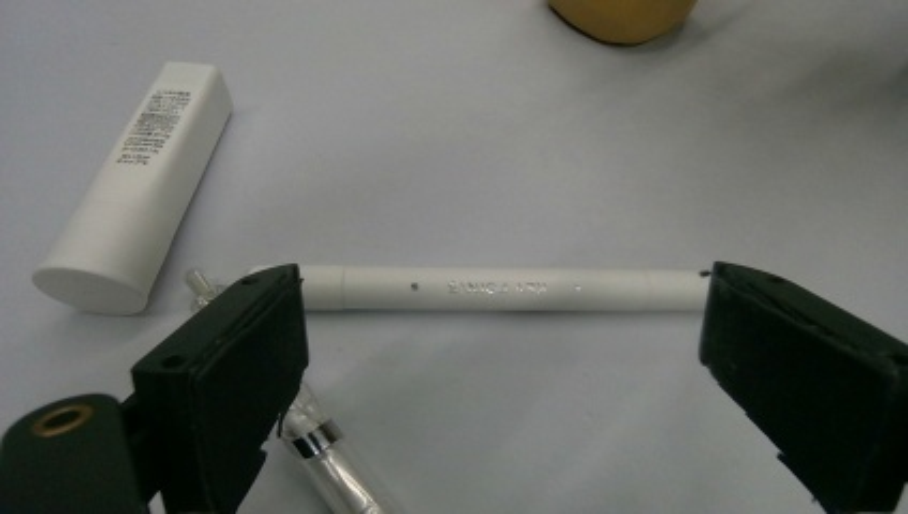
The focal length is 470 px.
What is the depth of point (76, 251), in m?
0.115
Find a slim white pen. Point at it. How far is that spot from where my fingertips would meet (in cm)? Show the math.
Where the fingertips would meet: pixel (494, 288), depth ≈ 11.4 cm
Slim white pen: pixel (341, 288), depth ≈ 13.7 cm
Ahead = object depth − fingertip depth = 13.7 − 11.4 = 2.3 cm
Right of the fingertips ≈ -4.3 cm
Down from the fingertips ≈ 0.2 cm
Distance = √(ahead² + right² + down²) = √(2.3² + (-4.3)² + 0.2²) = 4.9 cm
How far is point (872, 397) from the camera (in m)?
0.056
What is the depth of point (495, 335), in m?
0.139
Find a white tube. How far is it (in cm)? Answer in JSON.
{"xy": [95, 273], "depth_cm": 11.4}
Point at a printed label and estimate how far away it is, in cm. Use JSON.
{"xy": [148, 133], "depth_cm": 14.1}
